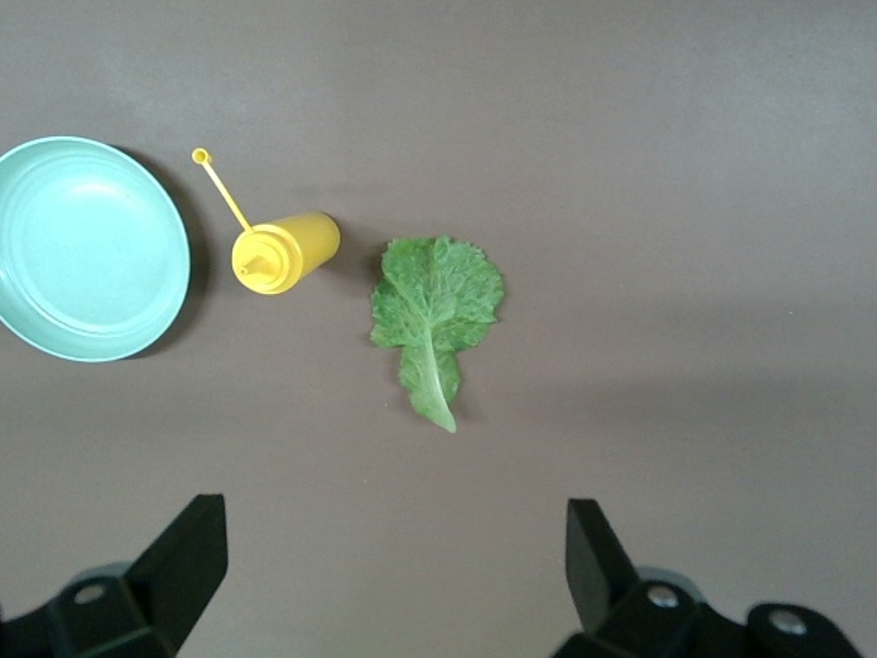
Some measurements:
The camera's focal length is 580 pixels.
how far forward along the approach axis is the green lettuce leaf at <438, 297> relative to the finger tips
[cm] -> Around 35.0 centimeters forward.
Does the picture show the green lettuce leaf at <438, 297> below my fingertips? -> No.
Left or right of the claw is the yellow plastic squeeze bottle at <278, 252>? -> Looks like left.
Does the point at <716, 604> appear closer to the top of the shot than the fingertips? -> No.
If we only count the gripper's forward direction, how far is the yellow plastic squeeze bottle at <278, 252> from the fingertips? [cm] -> 21.8 centimeters or so.
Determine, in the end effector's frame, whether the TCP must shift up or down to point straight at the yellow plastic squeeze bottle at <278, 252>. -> Shift up.
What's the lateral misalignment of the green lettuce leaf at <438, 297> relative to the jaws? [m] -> It's 0.013 meters right.
